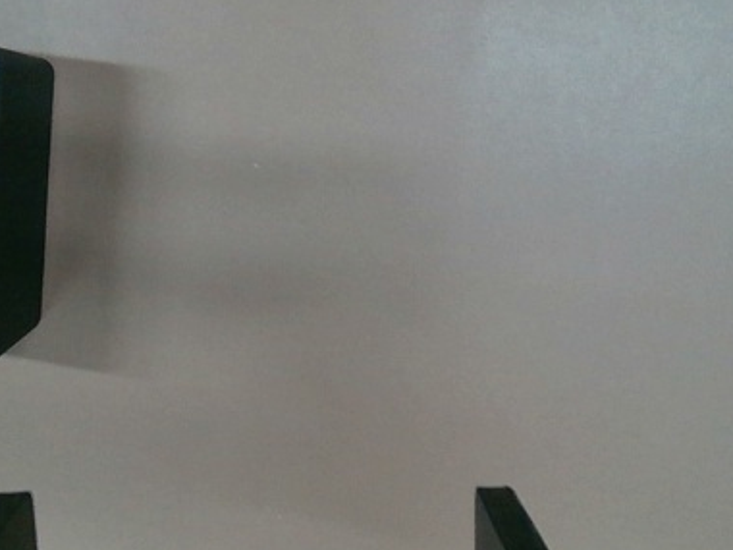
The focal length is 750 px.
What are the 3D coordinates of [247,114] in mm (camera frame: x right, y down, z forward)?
(-90, -121, 552)

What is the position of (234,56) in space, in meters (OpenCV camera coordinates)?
(-0.099, -0.163, 0.543)

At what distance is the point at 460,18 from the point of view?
0.52m

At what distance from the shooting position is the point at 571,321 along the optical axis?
0.57 metres

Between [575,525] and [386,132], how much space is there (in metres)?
0.34

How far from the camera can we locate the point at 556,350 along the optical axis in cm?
57.3

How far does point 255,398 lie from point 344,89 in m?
0.25

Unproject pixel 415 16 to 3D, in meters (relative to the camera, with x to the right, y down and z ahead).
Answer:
(0.035, -0.184, 0.525)

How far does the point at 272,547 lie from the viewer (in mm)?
634

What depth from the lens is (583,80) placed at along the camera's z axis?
1.725 feet

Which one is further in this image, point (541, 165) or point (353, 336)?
point (353, 336)

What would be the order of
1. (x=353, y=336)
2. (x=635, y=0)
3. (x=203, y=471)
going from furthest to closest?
(x=203, y=471)
(x=353, y=336)
(x=635, y=0)

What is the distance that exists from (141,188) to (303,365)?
0.19 meters

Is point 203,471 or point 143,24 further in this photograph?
point 203,471

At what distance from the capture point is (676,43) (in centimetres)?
51.5

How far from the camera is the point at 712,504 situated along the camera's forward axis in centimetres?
59.0

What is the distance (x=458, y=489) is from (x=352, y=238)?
0.22 metres

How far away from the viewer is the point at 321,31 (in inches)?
21.01

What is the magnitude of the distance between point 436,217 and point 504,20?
5.78 inches

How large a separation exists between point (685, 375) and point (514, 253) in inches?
6.03

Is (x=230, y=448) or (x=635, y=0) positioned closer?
(x=635, y=0)

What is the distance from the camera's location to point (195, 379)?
0.61 meters

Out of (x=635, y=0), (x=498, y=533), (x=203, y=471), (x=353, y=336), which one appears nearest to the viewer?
(x=498, y=533)
